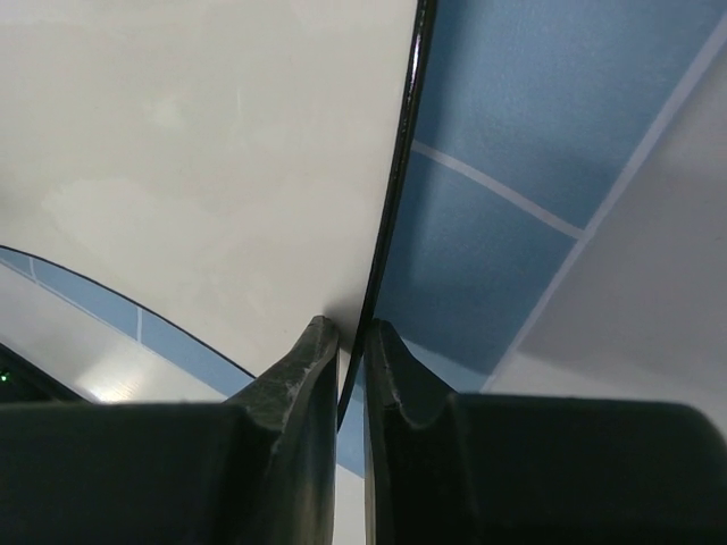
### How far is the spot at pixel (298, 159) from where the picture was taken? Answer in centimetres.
~12.2 cm.

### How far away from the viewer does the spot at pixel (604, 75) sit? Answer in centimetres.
~8.4 cm.

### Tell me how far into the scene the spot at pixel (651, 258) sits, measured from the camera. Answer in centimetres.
~10.4 cm.

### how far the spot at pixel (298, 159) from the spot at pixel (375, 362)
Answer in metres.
~0.059 m.

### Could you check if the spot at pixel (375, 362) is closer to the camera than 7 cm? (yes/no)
No.

